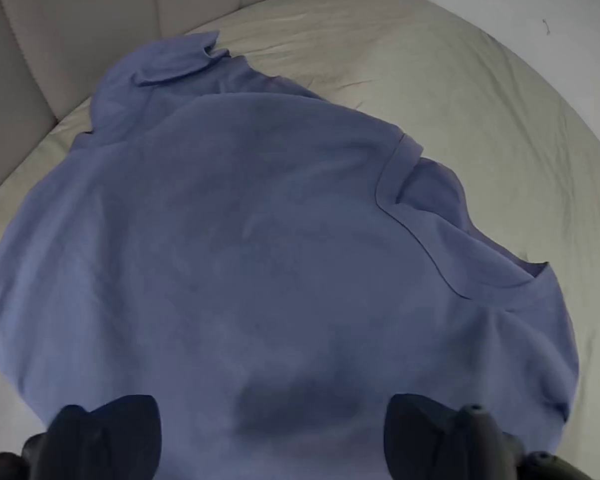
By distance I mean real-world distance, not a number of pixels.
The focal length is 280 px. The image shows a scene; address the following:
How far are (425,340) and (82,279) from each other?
0.716ft

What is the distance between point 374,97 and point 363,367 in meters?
0.25

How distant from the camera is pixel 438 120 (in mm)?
273

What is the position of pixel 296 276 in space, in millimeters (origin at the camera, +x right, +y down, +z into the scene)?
(-2, 21, 161)

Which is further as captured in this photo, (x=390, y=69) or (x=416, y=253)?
(x=390, y=69)

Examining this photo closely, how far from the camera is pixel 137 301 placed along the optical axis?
5.56 inches

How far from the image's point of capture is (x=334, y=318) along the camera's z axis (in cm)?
15.2

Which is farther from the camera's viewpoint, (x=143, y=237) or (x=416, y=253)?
(x=416, y=253)

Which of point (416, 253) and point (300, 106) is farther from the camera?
point (300, 106)

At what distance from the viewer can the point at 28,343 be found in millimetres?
121

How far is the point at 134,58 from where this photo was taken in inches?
8.35

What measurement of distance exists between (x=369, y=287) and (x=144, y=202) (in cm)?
15.2

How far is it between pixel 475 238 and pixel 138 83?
12.73 inches

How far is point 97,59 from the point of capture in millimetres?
197

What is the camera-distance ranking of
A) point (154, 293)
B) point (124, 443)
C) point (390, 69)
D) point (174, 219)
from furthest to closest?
1. point (390, 69)
2. point (174, 219)
3. point (154, 293)
4. point (124, 443)

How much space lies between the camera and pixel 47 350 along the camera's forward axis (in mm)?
124

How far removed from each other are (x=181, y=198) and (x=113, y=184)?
0.177 ft

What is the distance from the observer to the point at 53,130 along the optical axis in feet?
0.64

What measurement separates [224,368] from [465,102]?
0.40 m

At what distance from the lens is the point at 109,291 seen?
0.14 m

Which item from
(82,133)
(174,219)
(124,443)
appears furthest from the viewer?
(82,133)

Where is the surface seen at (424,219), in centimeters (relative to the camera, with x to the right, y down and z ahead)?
(8.9, -1.6, 19.1)

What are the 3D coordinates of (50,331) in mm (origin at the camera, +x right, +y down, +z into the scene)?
(-162, 55, 128)
